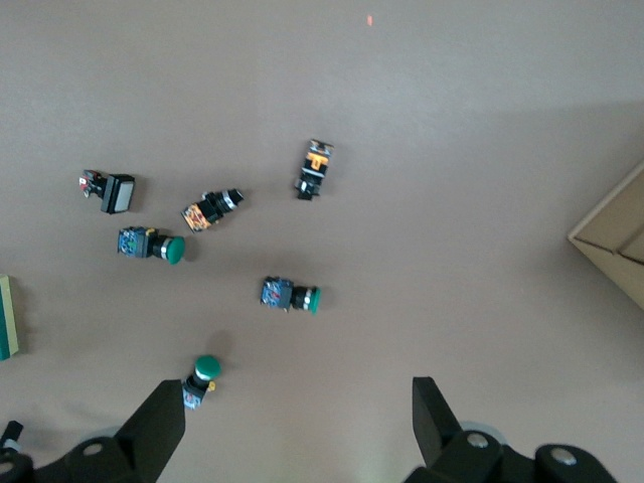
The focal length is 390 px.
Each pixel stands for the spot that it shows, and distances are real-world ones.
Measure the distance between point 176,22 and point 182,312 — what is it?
0.38 meters

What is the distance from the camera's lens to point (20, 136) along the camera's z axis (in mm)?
499

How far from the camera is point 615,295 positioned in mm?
552

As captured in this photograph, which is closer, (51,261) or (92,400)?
(51,261)

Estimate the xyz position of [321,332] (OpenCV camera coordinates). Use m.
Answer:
(-0.004, 0.130, 0.569)

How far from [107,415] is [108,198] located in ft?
1.16

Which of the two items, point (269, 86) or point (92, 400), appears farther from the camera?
point (92, 400)

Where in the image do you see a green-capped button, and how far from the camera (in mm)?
(203, 374), 550 mm

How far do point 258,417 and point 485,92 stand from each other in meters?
0.57

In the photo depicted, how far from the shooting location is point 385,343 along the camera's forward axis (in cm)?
57.3

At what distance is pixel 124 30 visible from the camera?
1.537 feet

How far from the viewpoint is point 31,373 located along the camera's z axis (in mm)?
588

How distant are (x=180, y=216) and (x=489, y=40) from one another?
0.45 m

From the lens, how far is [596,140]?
0.50m

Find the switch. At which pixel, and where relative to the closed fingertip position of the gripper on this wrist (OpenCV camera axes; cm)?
[5,317], offset (-44.3, 4.6, 38.5)

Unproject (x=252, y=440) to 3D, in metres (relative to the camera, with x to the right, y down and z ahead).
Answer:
(-0.115, 0.314, 0.617)

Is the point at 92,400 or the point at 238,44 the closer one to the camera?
the point at 238,44

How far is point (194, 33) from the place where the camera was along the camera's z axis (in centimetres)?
46.9

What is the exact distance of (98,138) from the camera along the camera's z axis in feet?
1.64
